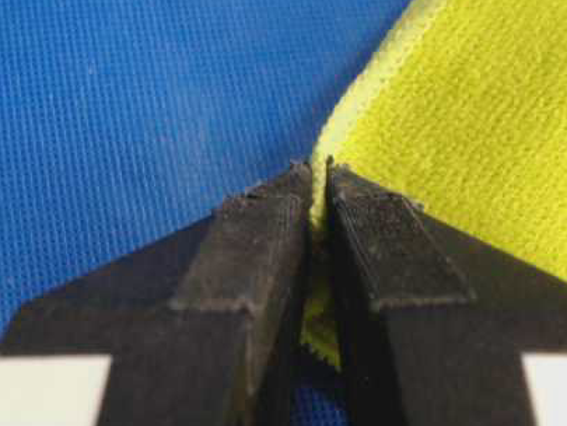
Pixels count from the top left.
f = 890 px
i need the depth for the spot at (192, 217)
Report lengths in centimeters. 16.1
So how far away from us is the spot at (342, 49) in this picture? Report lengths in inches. 6.8
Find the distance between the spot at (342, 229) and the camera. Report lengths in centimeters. 12.0
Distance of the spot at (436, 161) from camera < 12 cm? no
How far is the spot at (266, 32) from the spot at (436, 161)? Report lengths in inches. 1.7
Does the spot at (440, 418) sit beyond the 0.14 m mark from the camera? no
